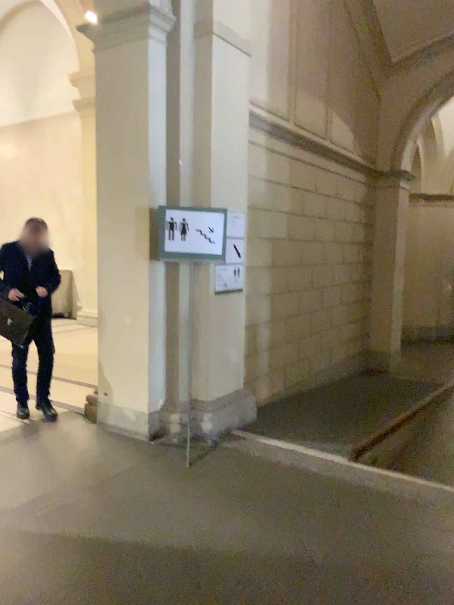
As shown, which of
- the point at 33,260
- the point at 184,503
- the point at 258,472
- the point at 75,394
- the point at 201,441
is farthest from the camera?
the point at 75,394

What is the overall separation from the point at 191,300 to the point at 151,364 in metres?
0.60

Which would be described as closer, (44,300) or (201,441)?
(201,441)

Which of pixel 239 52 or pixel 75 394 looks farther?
pixel 75 394

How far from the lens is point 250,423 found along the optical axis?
4.40m

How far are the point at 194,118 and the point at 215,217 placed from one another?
0.81 metres

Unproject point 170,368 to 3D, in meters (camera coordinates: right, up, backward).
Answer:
(-0.46, -0.55, -4.05)

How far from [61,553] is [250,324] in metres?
2.79

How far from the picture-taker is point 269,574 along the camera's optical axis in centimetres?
237

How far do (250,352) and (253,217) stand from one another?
4.28 feet

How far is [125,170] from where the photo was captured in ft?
12.7

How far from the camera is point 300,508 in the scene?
2967 millimetres

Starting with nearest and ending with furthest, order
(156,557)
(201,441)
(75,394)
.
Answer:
(156,557), (201,441), (75,394)

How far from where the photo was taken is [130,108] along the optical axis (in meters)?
3.82

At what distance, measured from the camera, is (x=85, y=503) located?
2.97 meters

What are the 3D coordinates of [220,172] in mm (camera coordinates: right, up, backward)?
(-65, 1030, -4039)

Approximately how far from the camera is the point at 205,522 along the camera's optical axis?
2.80m

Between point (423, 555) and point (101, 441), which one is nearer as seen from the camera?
point (423, 555)

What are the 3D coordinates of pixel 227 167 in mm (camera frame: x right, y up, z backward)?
(-8, 1084, -4102)

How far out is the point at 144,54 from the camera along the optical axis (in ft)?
12.4

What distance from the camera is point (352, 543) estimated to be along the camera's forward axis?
2.60 metres

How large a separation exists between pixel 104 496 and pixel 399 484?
1873mm

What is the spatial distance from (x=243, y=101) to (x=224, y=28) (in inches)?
22.1
